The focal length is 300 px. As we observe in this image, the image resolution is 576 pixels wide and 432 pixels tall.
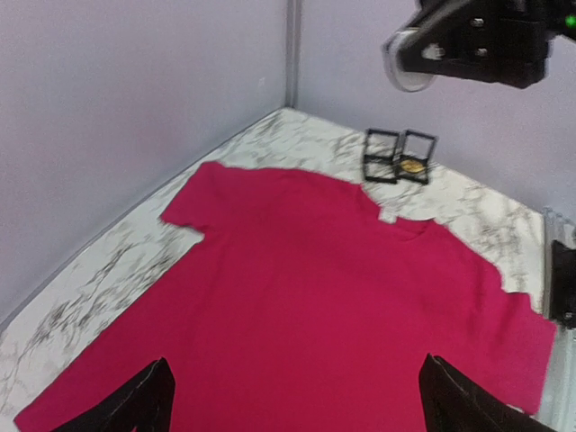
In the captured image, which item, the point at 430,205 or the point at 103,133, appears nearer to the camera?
the point at 103,133

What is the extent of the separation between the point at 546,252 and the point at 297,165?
0.541 metres

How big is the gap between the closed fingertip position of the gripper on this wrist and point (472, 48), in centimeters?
22.3

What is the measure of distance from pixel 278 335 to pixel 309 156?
38.4cm

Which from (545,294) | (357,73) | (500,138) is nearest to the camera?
(545,294)

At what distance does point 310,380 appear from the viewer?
0.322 meters

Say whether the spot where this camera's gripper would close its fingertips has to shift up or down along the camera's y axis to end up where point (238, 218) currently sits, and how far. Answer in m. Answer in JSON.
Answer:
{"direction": "up", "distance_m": 0.059}

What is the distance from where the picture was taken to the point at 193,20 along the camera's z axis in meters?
0.444

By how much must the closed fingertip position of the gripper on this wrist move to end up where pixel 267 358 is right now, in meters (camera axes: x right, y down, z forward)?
(-0.032, 0.110, 0.246)

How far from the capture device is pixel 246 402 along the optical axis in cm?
30.0

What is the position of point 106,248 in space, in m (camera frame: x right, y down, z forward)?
(-0.314, 0.045, 0.443)

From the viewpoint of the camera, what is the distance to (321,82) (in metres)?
0.737

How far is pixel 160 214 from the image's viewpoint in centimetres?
49.7

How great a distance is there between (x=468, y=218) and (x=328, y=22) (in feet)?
1.772

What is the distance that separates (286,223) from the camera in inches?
19.09

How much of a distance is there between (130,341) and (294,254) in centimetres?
26.6

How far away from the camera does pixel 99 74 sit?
0.356 m

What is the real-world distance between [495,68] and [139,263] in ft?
1.621

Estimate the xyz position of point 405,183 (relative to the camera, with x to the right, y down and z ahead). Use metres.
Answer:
(0.221, -0.077, 0.571)

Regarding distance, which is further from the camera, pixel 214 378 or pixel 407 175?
pixel 407 175

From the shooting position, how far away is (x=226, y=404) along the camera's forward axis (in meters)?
0.297

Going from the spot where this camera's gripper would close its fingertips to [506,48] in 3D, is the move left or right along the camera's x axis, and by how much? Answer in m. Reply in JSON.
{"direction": "right", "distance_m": 0.148}

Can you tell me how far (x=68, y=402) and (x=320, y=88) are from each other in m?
0.840

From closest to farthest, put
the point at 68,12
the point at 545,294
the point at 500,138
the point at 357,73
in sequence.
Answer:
the point at 68,12 → the point at 545,294 → the point at 500,138 → the point at 357,73

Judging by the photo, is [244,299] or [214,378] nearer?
[214,378]

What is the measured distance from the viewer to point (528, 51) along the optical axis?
140mm

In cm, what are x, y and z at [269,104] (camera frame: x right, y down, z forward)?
(-6.3, -30.7, 75.6)
